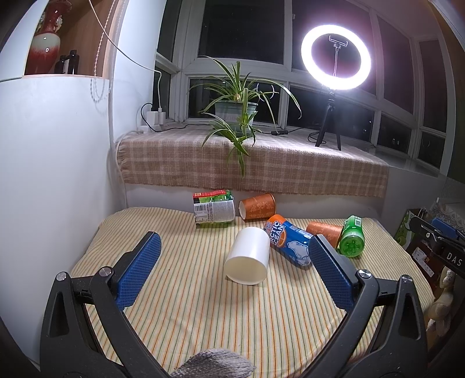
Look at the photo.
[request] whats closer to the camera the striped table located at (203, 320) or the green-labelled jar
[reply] The striped table
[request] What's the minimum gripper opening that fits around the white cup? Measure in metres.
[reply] 0.067m
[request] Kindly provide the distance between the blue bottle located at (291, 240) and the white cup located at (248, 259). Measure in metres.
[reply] 0.114m
